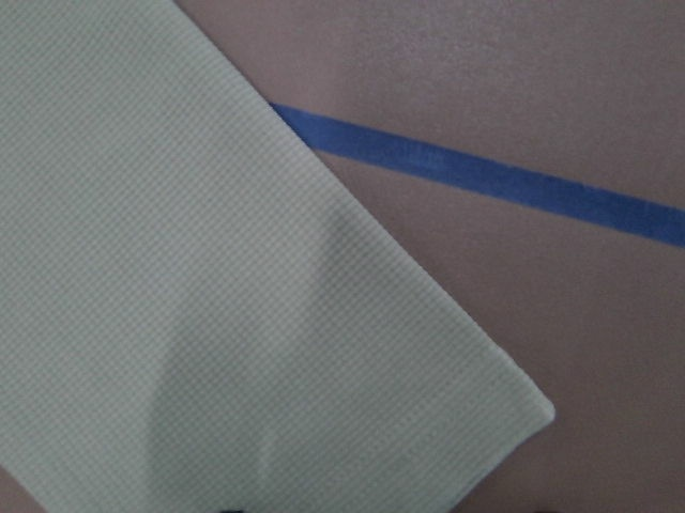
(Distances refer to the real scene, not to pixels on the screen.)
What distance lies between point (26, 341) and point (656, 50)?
202mm

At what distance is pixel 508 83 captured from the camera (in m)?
0.142

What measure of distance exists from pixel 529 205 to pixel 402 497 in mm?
91

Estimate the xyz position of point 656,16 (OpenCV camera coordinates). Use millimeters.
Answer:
(89, -68, 140)

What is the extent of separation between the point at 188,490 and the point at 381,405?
0.062 m

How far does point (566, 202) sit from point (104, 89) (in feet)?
0.456

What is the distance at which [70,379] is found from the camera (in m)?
0.146

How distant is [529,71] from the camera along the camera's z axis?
0.142 metres

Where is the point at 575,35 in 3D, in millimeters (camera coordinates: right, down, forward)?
(66, -63, 141)

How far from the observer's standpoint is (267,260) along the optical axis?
0.474ft

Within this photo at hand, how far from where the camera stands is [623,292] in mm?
139

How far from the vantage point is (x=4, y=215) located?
148 mm

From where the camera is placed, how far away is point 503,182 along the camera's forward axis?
14.2 centimetres

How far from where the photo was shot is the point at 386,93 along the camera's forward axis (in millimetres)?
144

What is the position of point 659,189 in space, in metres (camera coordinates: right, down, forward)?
(0.089, -0.018, 0.139)

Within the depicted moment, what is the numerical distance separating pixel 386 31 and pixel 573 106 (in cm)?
5.8

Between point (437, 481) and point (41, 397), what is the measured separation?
0.390ft

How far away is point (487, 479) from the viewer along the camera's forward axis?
0.141 m
